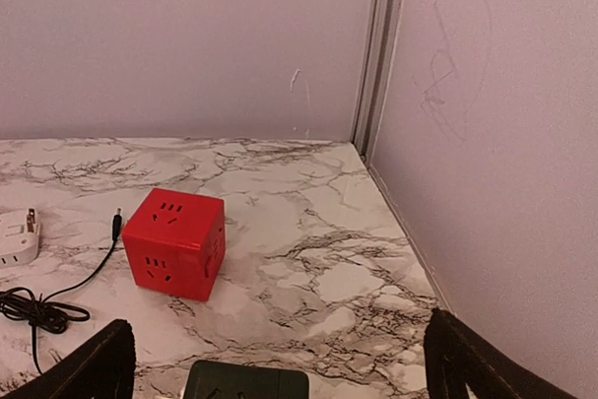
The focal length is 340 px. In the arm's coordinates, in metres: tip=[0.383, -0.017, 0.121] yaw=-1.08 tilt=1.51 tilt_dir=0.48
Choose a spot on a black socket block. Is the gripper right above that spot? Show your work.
Black socket block: pixel (245, 387)
Going straight down, the gripper lands: below the image
Gap right in the image ~ -0.010 m
Gap up in the image ~ 0.011 m
Image right, in the arm's axes = (cos(yaw), sin(yaw)) = (cos(-1.08), sin(-1.08)) = (0.471, -0.882)
Image up, in the arm's axes = (-sin(yaw), cos(yaw)) = (0.882, 0.471)
Move = gap right * image right + gap up * image up = -0.010 * (0.471, -0.882) + 0.011 * (0.882, 0.471) = (0.005, 0.014) m
New position = tip + move = (0.383, -0.017) + (0.005, 0.014) = (0.388, -0.003) m
Length of the move = sqrt(0.005**2 + 0.014**2) = 0.015 m
Lined up (within 0.02 m)? 0.015 < 0.02, so yes
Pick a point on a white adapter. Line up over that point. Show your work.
White adapter: pixel (12, 236)
Going straight down, the gripper lands: below the image
Gap right in the image ~ -0.235 m
Gap up in the image ~ 0.128 m
Image right, in the arm's axes = (cos(yaw), sin(yaw)) = (cos(-1.08), sin(-1.08)) = (0.471, -0.882)
Image up, in the arm's axes = (-sin(yaw), cos(yaw)) = (0.882, 0.471)
Move = gap right * image right + gap up * image up = -0.235 * (0.471, -0.882) + 0.128 * (0.882, 0.471) = (0.002, 0.268) m
New position = tip + move = (0.383, -0.017) + (0.002, 0.268) = (0.385, 0.251) m
Length of the move = sqrt(0.002**2 + 0.268**2) = 0.268 m
Lined up before the move (within 0.02 m)? 0.268 >= 0.02, so no
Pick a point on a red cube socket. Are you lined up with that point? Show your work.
Red cube socket: pixel (176, 243)
Going straight down, the gripper lands: below the image
Gap right in the image ~ -0.059 m
Gap up in the image ~ 0.103 m
Image right, in the arm's axes = (cos(yaw), sin(yaw)) = (cos(-1.08), sin(-1.08)) = (0.471, -0.882)
Image up, in the arm's axes = (-sin(yaw), cos(yaw)) = (0.882, 0.471)
Move = gap right * image right + gap up * image up = -0.059 * (0.471, -0.882) + 0.103 * (0.882, 0.471) = (0.063, 0.101) m
New position = tip + move = (0.383, -0.017) + (0.063, 0.101) = (0.446, 0.084) m
Length of the move = sqrt(0.063**2 + 0.101**2) = 0.119 m
Lined up (within 0.02 m)? 0.119 >= 0.02, so no
